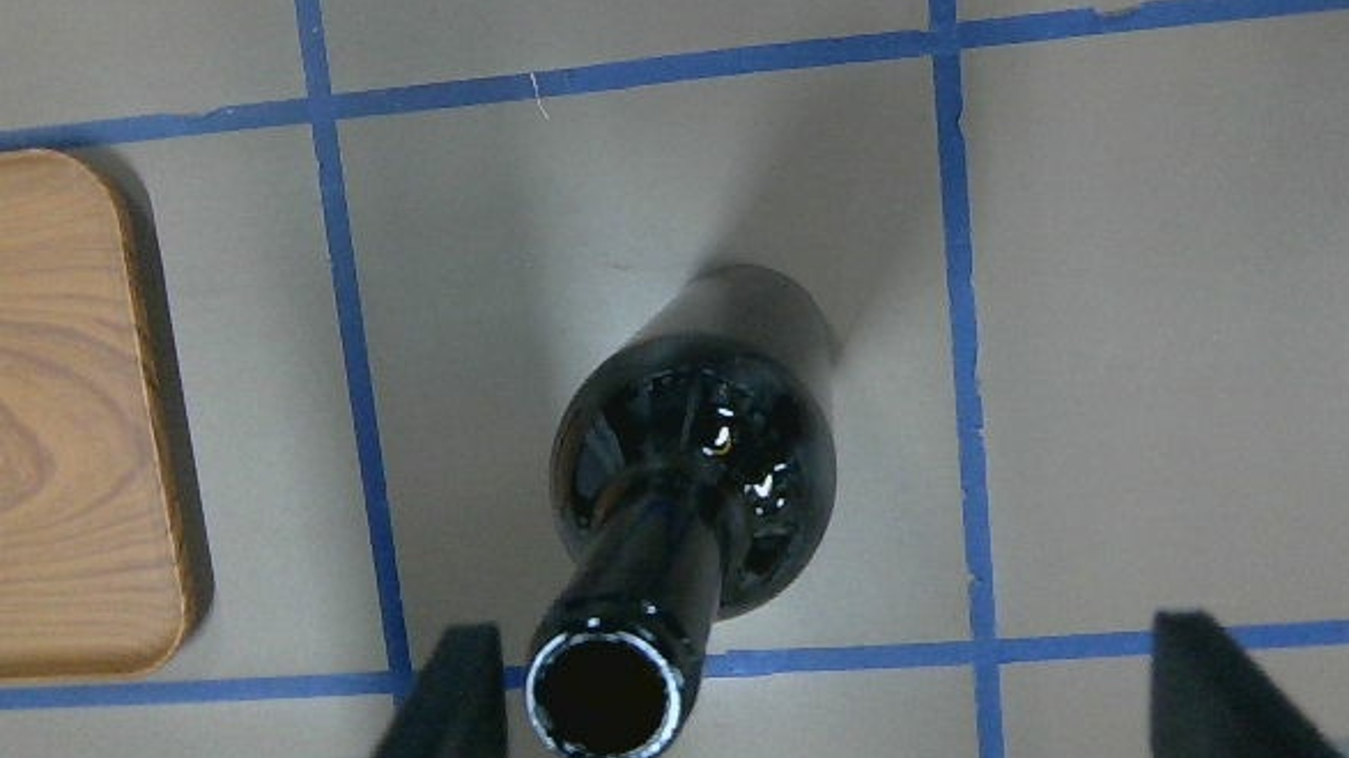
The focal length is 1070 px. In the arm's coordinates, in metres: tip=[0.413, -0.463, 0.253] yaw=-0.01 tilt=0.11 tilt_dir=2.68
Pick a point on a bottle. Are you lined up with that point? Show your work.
Bottle: pixel (692, 455)
Where the gripper would land: (833, 454)
Error right in the picture ≈ -0.032 m
Error up in the picture ≈ 0.007 m
Picture right, in the arm's axes = (cos(yaw), sin(yaw)) = (cos(-0.01), sin(-0.01)) = (1.000, -0.010)
Picture up, in the arm's axes = (-sin(yaw), cos(yaw)) = (0.010, 1.000)
Move = error right · picture right + error up · picture up = -0.032 · (1.000, -0.010) + 0.007 · (0.010, 1.000) = (-0.032, 0.007) m
Goal = tip + move = (0.413, -0.463) + (-0.032, 0.007) = (0.381, -0.456) m
Distance to move = √((-0.032)² + 0.007²) = 0.033 m
Lined up (within 0.02 m)? 0.033 ≥ 0.02, so no
